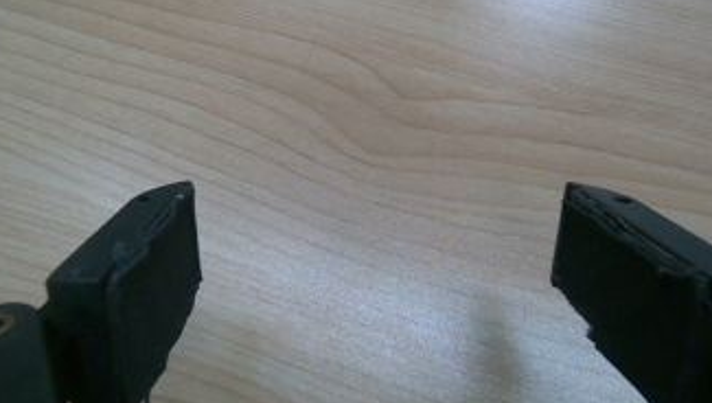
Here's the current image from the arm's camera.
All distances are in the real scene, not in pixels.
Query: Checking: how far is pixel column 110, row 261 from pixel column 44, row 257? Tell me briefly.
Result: Just about 8.8 cm.
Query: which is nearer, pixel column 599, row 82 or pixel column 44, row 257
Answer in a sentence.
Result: The nearer one is pixel column 44, row 257.
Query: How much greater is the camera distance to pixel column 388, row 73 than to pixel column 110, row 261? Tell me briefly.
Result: 10.2 cm behind.
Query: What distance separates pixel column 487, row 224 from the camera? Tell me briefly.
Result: About 13.9 cm from the camera.
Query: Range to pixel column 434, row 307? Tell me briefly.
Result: Depth: 12.8 cm.
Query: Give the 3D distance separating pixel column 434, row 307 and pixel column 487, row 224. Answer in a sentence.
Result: That's roughly 3.0 cm.
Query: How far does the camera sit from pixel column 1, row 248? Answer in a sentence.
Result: The depth is 13.3 cm.
